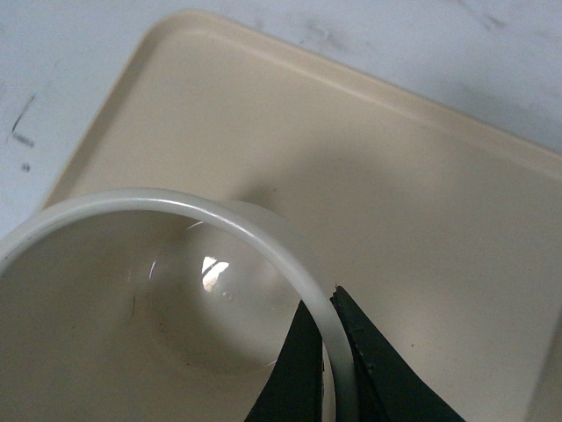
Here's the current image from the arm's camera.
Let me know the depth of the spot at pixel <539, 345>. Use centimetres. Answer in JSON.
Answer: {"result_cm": 18.9}
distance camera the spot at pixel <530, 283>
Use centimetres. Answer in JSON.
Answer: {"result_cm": 19.5}
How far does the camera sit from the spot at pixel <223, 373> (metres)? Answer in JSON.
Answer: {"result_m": 0.157}
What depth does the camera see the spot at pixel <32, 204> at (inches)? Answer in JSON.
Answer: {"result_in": 8.6}
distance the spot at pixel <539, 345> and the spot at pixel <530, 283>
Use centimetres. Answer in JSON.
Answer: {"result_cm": 3.3}
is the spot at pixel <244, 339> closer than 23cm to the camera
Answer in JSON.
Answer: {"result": true}
